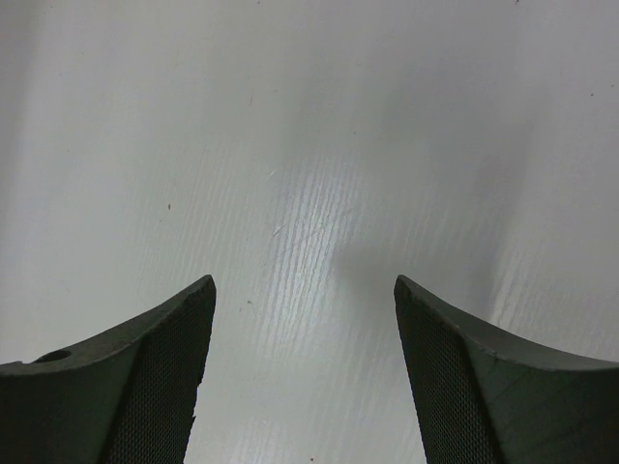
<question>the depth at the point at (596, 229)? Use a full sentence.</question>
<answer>The distance from the camera to the point at (596, 229) comes out to 16.5 centimeters.</answer>
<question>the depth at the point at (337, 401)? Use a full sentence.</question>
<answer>The distance from the camera to the point at (337, 401) comes out to 21.1 centimeters.</answer>
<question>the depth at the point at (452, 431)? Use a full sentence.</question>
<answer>The distance from the camera to the point at (452, 431) comes out to 9.1 centimeters.</answer>
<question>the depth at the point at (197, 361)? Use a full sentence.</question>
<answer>The distance from the camera to the point at (197, 361) comes out to 12.4 centimeters.</answer>
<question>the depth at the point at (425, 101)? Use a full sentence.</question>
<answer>The distance from the camera to the point at (425, 101) comes out to 18.9 centimeters.</answer>
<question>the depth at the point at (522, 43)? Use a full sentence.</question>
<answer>The distance from the camera to the point at (522, 43) comes out to 17.3 centimeters.</answer>
